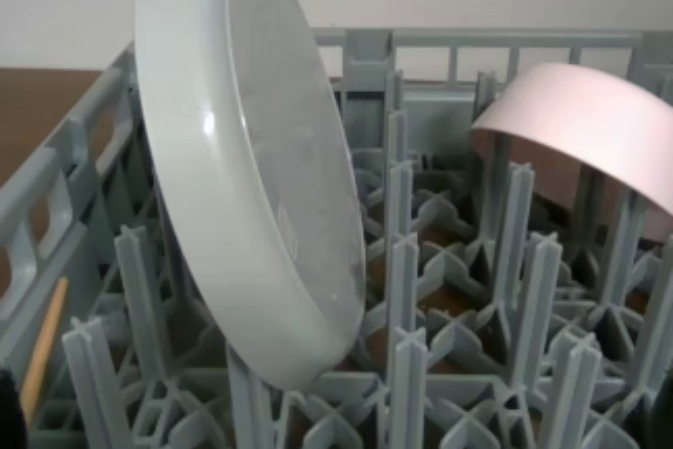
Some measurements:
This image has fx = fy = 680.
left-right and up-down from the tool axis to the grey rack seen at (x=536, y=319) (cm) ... right: 8.0, down: 10.3
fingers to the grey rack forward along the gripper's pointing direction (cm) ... 15.0
